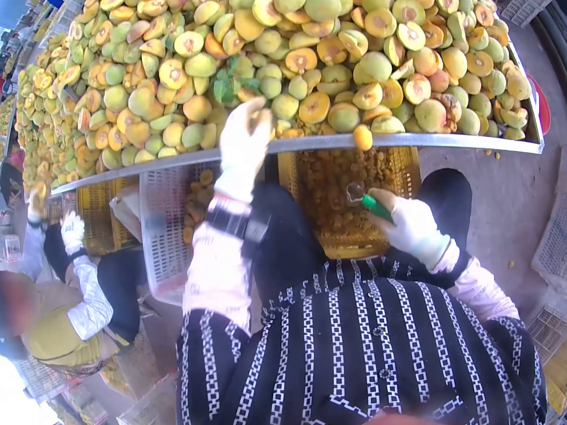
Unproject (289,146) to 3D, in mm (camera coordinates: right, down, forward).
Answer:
(9, -115, 402)

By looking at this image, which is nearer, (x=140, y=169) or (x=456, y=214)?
(x=456, y=214)

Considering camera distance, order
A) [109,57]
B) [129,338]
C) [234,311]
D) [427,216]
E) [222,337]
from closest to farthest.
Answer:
[222,337]
[234,311]
[427,216]
[109,57]
[129,338]

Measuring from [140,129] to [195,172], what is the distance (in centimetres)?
52.7

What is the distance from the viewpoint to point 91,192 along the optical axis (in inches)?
38.81

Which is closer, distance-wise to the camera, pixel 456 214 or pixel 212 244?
pixel 212 244

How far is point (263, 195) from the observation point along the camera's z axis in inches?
16.36

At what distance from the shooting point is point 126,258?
0.747m

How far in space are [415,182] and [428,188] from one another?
64 mm

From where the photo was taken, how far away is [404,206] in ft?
1.071

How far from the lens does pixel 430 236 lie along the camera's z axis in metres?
0.307

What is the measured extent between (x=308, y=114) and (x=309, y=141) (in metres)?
0.067

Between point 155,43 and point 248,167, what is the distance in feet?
1.159

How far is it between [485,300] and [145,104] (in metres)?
0.703

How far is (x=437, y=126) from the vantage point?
0.333m

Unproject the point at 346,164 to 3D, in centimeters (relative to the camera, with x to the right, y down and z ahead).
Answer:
(21.0, -16.0, 77.4)

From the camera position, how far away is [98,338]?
593 millimetres

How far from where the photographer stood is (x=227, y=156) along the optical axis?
0.345 m

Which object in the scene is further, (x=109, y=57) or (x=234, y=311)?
(x=109, y=57)

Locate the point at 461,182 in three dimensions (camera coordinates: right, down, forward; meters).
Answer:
(0.378, -0.065, 0.403)

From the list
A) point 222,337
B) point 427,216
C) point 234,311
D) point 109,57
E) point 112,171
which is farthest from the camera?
point 112,171

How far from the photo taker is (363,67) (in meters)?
0.331

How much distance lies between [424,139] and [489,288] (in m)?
0.276
